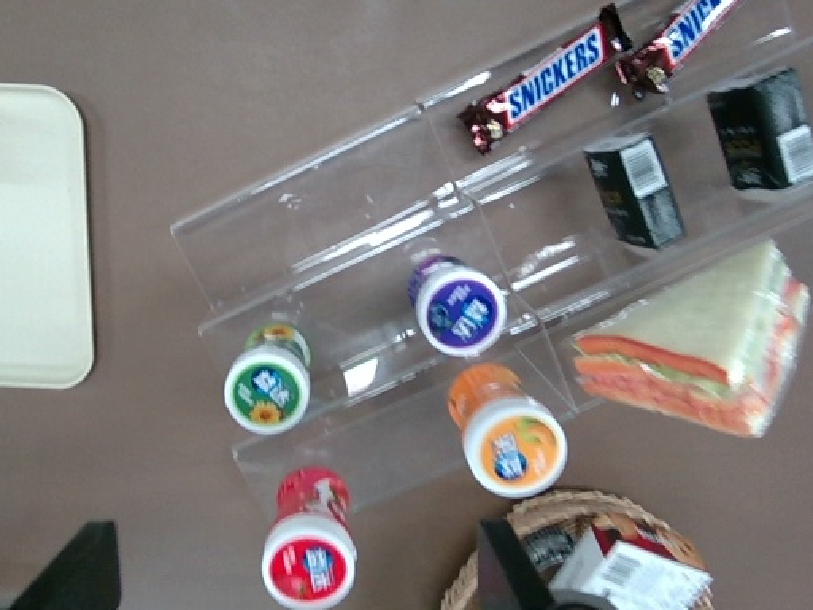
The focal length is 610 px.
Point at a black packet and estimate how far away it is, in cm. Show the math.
Pixel: (629, 175)
Edge pixels: (615, 139), (656, 247)
Size in pixels = √((656 − 615)² + (247 − 139)²) = 116 px
True size ≈ 7.7 cm
Depth = focal length × true size ÷ size in pixels = 610 × 7.7 ÷ 116 = 40.5 cm
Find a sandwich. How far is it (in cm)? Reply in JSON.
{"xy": [701, 353], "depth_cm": 32.1}
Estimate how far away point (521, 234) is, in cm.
53.8
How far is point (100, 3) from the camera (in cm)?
49.8
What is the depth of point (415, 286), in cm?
43.2
